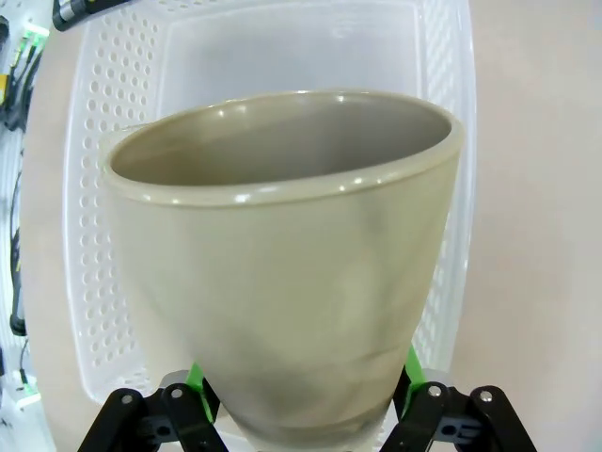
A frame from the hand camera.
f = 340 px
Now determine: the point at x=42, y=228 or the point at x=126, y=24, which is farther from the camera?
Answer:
That's the point at x=42, y=228.
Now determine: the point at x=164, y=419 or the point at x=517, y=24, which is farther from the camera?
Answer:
That's the point at x=517, y=24.
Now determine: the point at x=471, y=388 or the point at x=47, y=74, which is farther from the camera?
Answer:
That's the point at x=47, y=74.
